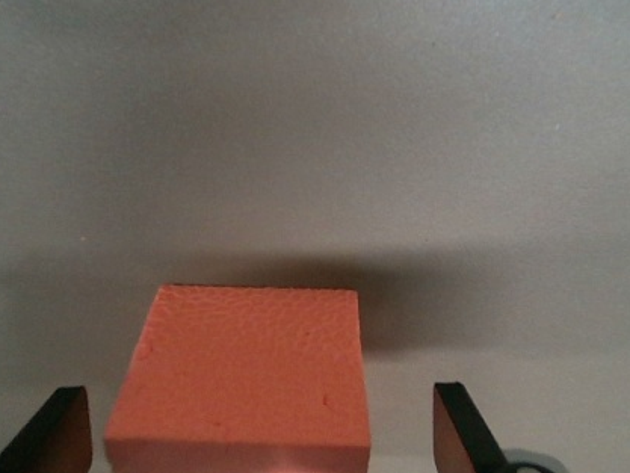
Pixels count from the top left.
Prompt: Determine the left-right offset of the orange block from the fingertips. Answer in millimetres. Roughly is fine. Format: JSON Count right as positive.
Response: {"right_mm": -3}

